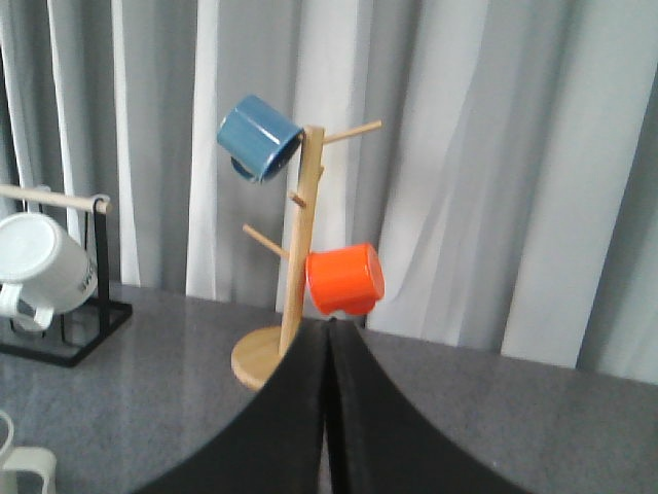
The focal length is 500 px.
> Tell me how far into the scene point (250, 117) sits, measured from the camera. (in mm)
515mm
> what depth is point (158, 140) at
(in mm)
691mm
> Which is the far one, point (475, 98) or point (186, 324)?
point (186, 324)
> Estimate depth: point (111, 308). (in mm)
678mm
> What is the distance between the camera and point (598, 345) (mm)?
675mm
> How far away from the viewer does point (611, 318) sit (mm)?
659mm
